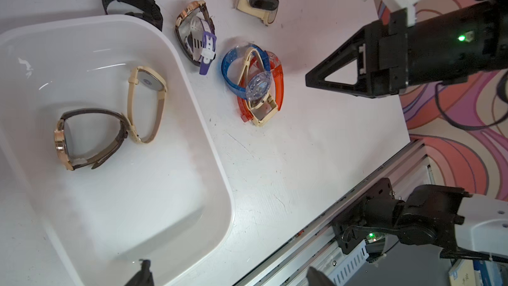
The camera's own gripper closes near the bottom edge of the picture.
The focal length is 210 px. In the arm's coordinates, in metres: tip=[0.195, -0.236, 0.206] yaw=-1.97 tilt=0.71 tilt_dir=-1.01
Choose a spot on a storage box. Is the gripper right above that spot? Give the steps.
Storage box: pixel (137, 207)
Spot straight below the gripper: (161, 220)
Offset right in the image ≈ -0.029 m
Offset up in the image ≈ 0.017 m
Image right, in the arm's axes = (cos(yaw), sin(yaw)) = (cos(-1.97), sin(-1.97)) = (-0.389, -0.921)
Image up, in the arm's axes = (-sin(yaw), cos(yaw)) = (0.921, -0.389)
Move = offset right × image right + offset up × image up = -0.029 × (-0.389, -0.921) + 0.017 × (0.921, -0.389) = (0.027, 0.020) m
Goal = tip + move = (0.195, -0.236) + (0.027, 0.020) = (0.222, -0.216) m
Distance to move = √(0.027² + 0.020²) = 0.034 m
Lined up (within 0.02 m)? 0.034 ≥ 0.02, so no
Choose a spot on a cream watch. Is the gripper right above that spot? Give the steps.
Cream watch: pixel (147, 102)
Spot straight below the gripper: (161, 220)
Offset right in the image ≈ -0.021 m
Offset up in the image ≈ 0.139 m
Image right, in the arm's axes = (cos(yaw), sin(yaw)) = (cos(-1.97), sin(-1.97)) = (-0.389, -0.921)
Image up, in the arm's axes = (-sin(yaw), cos(yaw)) = (0.921, -0.389)
Move = offset right × image right + offset up × image up = -0.021 × (-0.389, -0.921) + 0.139 × (0.921, -0.389) = (0.136, -0.035) m
Goal = tip + move = (0.195, -0.236) + (0.136, -0.035) = (0.331, -0.271) m
Distance to move = √(0.136² + (-0.035)²) = 0.140 m
Lined up (within 0.02 m)? 0.140 ≥ 0.02, so no
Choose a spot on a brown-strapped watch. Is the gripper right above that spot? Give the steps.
Brown-strapped watch: pixel (89, 137)
Spot straight below the gripper: (161, 220)
Offset right in the image ≈ -0.081 m
Offset up in the image ≈ 0.092 m
Image right, in the arm's axes = (cos(yaw), sin(yaw)) = (cos(-1.97), sin(-1.97)) = (-0.389, -0.921)
Image up, in the arm's axes = (-sin(yaw), cos(yaw)) = (0.921, -0.389)
Move = offset right × image right + offset up × image up = -0.081 × (-0.389, -0.921) + 0.092 × (0.921, -0.389) = (0.116, 0.039) m
Goal = tip + move = (0.195, -0.236) + (0.116, 0.039) = (0.311, -0.197) m
Distance to move = √(0.116² + 0.039²) = 0.122 m
Lined up (within 0.02 m)? 0.122 ≥ 0.02, so no
